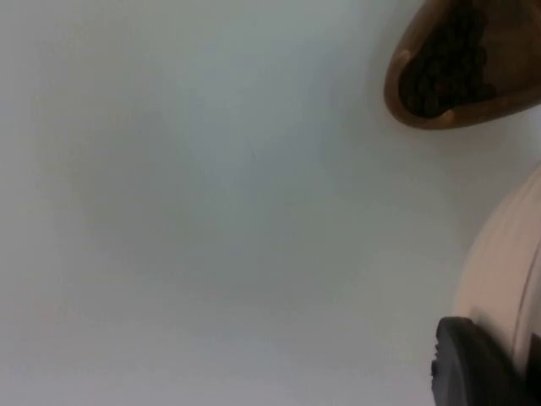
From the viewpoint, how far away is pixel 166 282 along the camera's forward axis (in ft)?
0.805

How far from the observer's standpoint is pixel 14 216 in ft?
0.803

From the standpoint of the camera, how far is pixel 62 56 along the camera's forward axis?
0.814 ft

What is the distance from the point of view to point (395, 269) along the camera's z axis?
0.813 feet

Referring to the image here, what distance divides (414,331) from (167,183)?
0.449 ft

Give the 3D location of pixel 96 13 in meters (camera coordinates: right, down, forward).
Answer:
(-0.084, -0.095, 0.249)

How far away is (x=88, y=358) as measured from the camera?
0.798 feet

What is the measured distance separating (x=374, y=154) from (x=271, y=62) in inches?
2.62

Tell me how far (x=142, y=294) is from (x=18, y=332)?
59 millimetres

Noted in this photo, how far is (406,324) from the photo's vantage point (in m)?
0.247

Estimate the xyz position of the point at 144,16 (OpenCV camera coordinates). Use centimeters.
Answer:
(-6.2, -9.4, 25.0)

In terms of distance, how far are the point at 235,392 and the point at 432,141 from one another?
0.497 feet

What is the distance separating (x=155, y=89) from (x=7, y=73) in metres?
0.070

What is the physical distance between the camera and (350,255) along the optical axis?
0.813ft

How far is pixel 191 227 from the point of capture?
0.809 feet

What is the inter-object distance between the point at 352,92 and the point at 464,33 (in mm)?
56

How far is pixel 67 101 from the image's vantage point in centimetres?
24.7

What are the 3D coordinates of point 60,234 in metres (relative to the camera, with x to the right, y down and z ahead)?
(-0.100, 0.011, 0.245)
